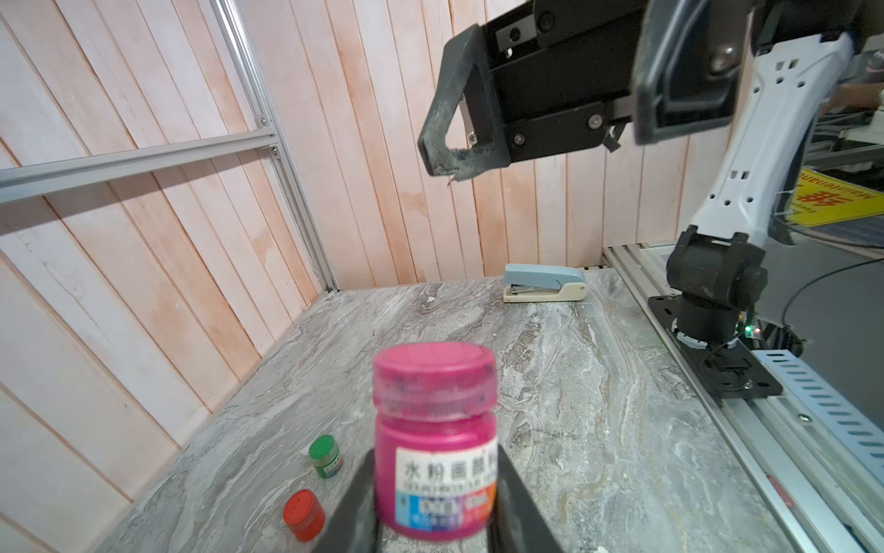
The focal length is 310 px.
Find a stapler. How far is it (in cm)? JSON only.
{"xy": [535, 283], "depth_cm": 55.8}
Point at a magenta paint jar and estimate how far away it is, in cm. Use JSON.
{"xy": [434, 461], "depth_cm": 6.6}
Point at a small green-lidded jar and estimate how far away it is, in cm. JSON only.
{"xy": [327, 459], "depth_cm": 36.8}
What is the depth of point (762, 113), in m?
0.320
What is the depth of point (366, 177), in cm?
71.2
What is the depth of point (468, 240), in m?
0.739
